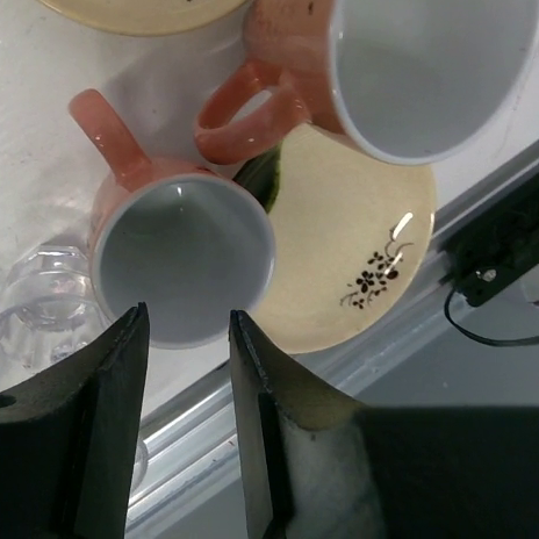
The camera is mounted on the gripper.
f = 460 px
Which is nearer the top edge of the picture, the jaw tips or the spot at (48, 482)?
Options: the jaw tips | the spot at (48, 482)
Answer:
the jaw tips
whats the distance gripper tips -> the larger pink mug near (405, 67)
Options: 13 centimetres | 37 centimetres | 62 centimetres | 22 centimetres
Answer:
13 centimetres
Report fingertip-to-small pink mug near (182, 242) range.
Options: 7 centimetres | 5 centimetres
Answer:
5 centimetres
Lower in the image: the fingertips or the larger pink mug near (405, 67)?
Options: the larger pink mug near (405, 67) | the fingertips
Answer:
the fingertips
